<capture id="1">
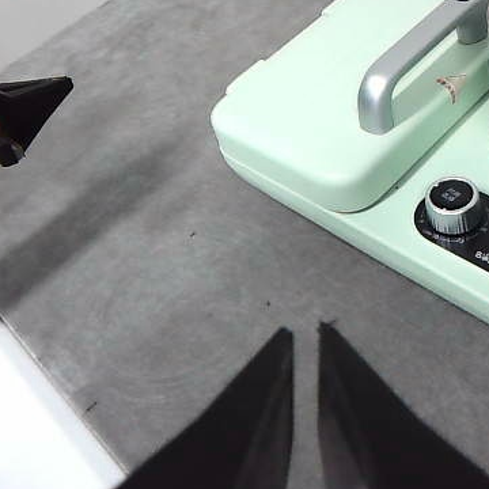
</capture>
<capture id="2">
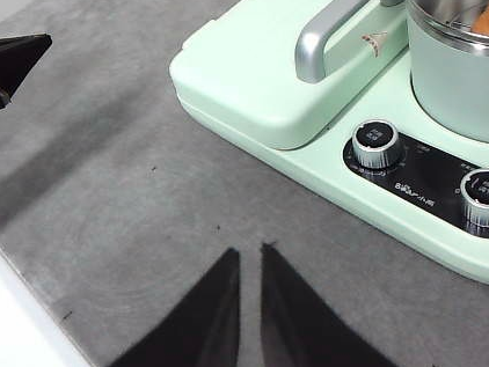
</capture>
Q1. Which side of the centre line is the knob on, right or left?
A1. right

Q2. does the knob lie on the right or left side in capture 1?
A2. right

